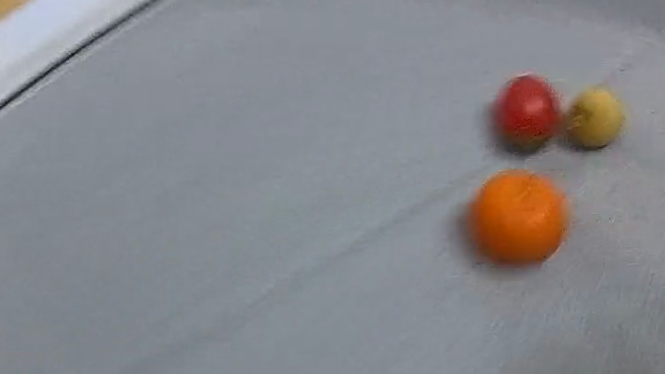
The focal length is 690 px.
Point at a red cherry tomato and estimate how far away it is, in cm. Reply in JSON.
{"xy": [527, 110], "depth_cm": 29.0}
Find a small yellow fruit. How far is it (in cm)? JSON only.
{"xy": [594, 118], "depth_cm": 28.5}
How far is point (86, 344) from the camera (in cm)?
28.1
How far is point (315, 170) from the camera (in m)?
0.309
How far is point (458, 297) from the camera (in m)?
0.265
